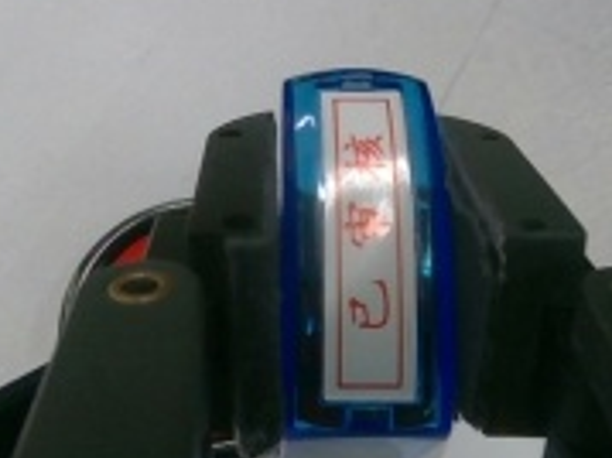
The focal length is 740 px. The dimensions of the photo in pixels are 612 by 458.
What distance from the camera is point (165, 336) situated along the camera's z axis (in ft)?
0.234

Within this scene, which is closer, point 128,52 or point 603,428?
point 603,428

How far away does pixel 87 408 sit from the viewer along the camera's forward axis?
6.2cm

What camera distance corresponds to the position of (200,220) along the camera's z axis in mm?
88

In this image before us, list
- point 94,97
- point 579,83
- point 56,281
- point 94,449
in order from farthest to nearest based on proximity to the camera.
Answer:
point 579,83 → point 94,97 → point 56,281 → point 94,449

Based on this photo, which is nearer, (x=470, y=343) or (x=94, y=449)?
(x=94, y=449)

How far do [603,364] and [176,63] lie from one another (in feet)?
0.600

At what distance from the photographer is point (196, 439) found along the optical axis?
0.197ft

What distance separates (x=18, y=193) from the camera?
20.3cm

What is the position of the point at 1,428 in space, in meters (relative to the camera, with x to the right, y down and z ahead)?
(-0.031, 0.020, 0.073)

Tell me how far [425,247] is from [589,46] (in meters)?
0.189

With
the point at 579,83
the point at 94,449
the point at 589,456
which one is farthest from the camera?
the point at 579,83

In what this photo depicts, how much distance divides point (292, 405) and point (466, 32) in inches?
7.34

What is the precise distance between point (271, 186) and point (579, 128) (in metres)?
0.170

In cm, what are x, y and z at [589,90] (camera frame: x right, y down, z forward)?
(9.3, -4.5, 24.5)

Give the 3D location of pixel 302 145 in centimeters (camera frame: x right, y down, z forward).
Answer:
(0.0, -1.1, 10.0)

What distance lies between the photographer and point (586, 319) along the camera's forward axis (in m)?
0.077

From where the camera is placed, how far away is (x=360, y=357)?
0.308 ft

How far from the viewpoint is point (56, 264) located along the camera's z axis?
0.640 feet

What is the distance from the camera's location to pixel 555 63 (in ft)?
0.815

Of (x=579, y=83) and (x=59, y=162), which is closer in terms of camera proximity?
(x=59, y=162)

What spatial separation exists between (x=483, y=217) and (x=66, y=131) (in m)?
0.157
